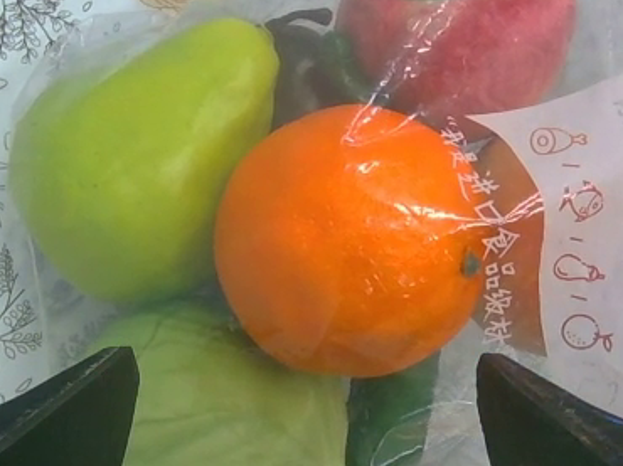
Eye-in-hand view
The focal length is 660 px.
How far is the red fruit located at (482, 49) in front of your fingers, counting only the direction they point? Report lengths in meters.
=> 0.088 m
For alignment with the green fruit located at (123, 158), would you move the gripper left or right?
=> Left
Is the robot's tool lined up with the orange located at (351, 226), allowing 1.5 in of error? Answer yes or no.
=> Yes
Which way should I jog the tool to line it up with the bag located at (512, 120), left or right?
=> Right
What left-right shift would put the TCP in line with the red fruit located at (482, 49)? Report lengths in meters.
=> 0.049 m right
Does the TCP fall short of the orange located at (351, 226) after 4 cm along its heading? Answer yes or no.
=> No
